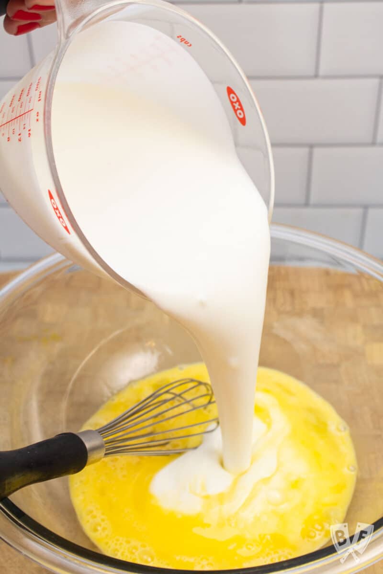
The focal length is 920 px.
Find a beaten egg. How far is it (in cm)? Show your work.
Pixel: (215, 496)
Endpoints: (77, 514), (354, 457)
Apparent size = √((354 - 77)² + (514 - 457)²) = 283 px
Physical size ≈ 19.1 cm
Depth = focal length · physical size / apparent size = 920 · 19.1 / 283 = 62.1 cm
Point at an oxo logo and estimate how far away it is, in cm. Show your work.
Pixel: (58, 212)
Endpoints: (48, 190), (69, 235)
Apparent size = √((69 - 48)² + (235 - 190)²) = 50 px
Physical size ≈ 2.6 cm
Depth = focal length · physical size / apparent size = 920 · 2.6 / 50 = 47.8 cm
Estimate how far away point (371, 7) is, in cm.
77.8
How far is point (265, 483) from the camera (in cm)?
62.1
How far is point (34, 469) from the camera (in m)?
0.526
